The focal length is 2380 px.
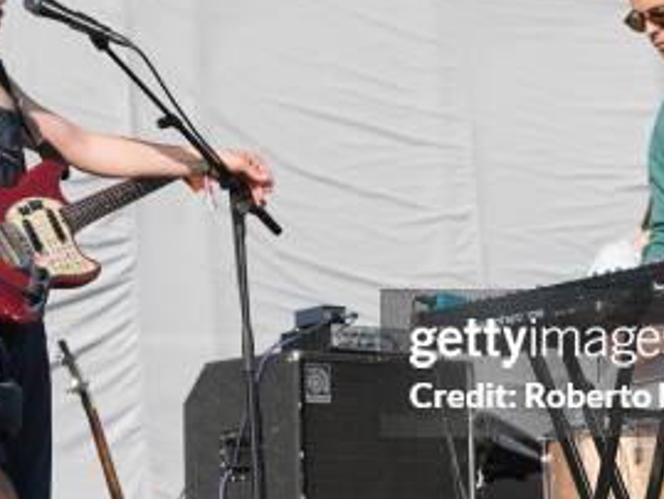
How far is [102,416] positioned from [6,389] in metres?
3.67

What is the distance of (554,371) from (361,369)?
127 centimetres

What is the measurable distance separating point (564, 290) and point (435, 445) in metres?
1.61

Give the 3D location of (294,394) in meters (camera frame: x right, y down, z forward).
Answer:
(-0.09, 0.35, 5.76)

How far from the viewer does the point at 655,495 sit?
15.9 ft

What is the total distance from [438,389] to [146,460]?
200 cm

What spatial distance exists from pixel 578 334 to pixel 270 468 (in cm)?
152

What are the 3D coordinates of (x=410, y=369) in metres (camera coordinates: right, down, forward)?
(0.20, 0.30, 5.97)

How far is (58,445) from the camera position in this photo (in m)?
7.33

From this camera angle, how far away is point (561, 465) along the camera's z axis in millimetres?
6130

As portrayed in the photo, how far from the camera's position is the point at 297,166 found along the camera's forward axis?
795 centimetres

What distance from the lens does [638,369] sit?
461 cm

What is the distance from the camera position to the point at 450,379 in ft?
18.3

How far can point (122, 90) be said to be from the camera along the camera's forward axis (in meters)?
7.70

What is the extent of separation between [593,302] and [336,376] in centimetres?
157

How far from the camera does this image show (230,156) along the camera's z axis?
450 cm

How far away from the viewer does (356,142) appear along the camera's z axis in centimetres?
806

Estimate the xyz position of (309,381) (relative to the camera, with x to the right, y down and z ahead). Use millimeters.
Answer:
(-54, 321, 5788)
